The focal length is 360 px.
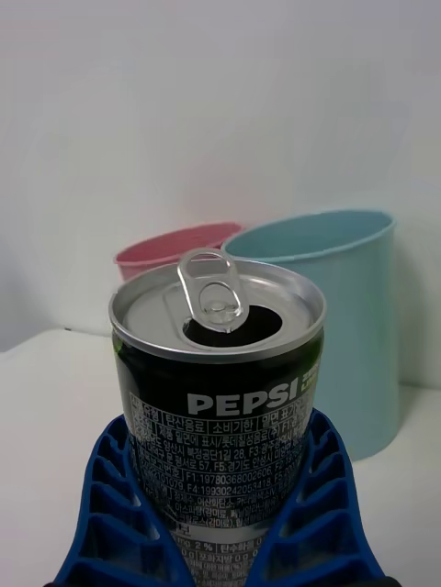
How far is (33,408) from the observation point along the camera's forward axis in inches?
23.13

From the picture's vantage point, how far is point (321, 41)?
34.0cm

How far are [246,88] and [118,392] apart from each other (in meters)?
0.464

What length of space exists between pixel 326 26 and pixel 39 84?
46.0cm

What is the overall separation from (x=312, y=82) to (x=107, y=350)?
23.02 inches

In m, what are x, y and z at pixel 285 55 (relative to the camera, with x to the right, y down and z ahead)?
(0.069, -0.244, 0.361)

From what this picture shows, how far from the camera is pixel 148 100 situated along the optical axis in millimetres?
473

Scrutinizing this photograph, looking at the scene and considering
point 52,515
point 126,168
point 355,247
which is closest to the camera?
point 355,247

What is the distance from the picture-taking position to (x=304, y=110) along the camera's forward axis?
37.4 cm

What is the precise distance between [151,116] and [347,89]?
257 millimetres

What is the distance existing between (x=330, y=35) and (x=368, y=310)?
0.259 metres

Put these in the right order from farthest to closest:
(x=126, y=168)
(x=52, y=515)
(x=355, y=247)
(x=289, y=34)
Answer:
(x=126, y=168)
(x=52, y=515)
(x=289, y=34)
(x=355, y=247)

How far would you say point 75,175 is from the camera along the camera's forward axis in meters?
0.615

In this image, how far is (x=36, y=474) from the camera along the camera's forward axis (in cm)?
44.1

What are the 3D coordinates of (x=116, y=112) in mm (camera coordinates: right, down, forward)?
(-143, -262, 509)

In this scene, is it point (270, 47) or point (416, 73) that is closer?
point (416, 73)

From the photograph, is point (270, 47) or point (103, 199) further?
point (103, 199)

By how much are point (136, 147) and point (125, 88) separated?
7.5 cm

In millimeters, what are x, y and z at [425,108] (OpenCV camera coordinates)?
(186, -168, 318)

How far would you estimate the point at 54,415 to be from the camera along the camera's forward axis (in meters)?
0.553

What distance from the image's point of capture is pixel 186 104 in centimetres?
44.5

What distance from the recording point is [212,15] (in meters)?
0.382

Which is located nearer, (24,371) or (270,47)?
(270,47)
